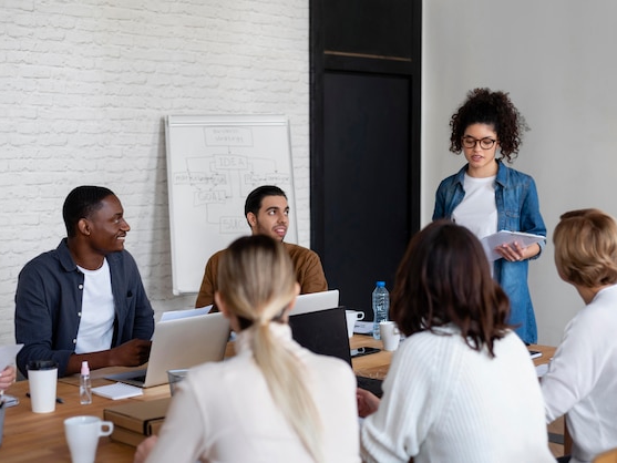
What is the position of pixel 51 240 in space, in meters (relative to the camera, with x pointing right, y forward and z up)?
(-1.29, 4.59, -0.05)

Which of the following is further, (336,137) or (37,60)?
(336,137)

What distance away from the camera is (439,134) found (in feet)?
20.8

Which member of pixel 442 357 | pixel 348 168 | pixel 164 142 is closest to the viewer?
pixel 442 357

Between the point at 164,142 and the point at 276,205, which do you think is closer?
the point at 276,205

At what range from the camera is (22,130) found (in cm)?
447

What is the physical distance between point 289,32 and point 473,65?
4.29 feet

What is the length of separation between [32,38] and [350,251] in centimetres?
251

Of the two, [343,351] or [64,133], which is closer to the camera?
[343,351]

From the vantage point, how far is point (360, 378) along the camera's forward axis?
9.03 feet

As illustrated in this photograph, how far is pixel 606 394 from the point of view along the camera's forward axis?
7.52ft

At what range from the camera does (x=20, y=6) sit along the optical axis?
4.43 m

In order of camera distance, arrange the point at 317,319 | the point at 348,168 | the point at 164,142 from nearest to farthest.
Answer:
the point at 317,319 < the point at 164,142 < the point at 348,168

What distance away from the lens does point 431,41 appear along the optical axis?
6.36m

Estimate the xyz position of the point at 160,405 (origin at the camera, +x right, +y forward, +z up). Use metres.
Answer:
(-0.35, 2.18, -0.42)

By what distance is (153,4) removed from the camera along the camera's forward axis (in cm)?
497

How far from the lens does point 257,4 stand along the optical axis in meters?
5.49

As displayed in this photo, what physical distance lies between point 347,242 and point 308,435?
449 centimetres

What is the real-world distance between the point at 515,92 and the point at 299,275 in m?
2.66

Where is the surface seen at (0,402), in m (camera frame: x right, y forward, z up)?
(-0.71, 2.09, -0.39)

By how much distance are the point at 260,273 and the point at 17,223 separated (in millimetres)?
3164

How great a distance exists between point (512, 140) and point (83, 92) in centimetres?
218

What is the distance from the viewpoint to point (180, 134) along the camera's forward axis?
5.04m
